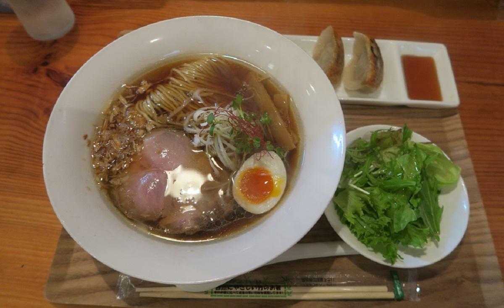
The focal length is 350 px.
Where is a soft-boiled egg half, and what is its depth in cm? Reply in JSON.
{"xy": [260, 182], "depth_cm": 27.5}
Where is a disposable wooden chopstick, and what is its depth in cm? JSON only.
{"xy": [278, 297], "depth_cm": 28.1}
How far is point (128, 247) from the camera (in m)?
0.226
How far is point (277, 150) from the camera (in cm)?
28.5
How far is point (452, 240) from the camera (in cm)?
28.9
